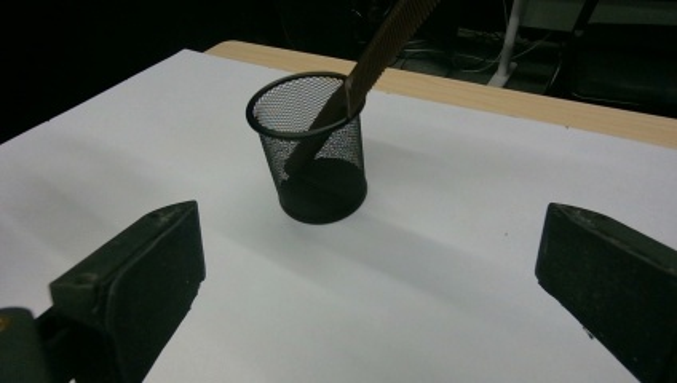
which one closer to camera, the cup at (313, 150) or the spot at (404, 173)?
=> Looks like the cup at (313, 150).
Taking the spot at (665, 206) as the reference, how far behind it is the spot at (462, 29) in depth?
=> Just about 1.601 metres.
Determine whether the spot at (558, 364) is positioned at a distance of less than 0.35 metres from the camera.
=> Yes
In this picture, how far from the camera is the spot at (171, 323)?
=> Looks like 0.072 metres.
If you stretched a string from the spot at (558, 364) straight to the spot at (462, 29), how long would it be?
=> roughly 2.012 metres
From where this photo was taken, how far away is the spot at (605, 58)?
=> 0.850 metres or so.
